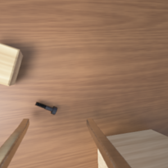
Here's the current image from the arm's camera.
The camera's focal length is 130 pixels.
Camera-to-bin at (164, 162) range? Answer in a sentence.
The camera is separated from the bin at (164, 162) by 15.1 cm.
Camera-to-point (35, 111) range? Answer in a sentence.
The camera is separated from point (35, 111) by 16.3 cm.
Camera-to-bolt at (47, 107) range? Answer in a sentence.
The camera is separated from the bolt at (47, 107) by 16.1 cm.
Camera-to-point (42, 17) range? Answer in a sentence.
The camera is separated from point (42, 17) by 16.2 cm.
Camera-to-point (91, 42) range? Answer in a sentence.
The camera is separated from point (91, 42) by 19.0 cm.
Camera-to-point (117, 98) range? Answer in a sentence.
The camera is separated from point (117, 98) by 21.1 cm.
